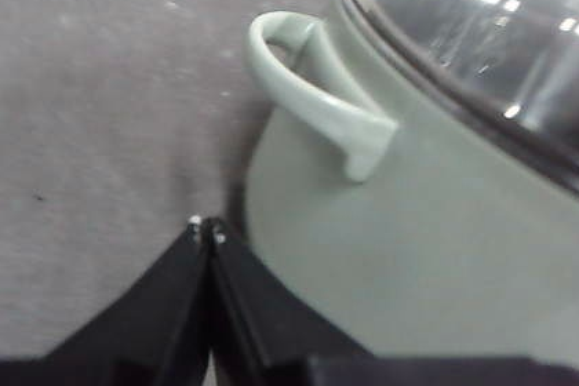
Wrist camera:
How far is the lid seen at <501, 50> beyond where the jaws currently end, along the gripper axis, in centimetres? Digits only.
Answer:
20.9
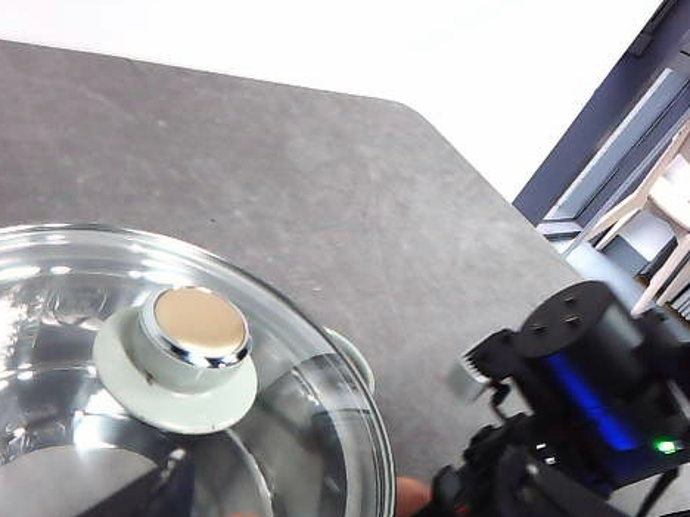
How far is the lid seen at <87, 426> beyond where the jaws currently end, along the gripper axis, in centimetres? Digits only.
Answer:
22.7
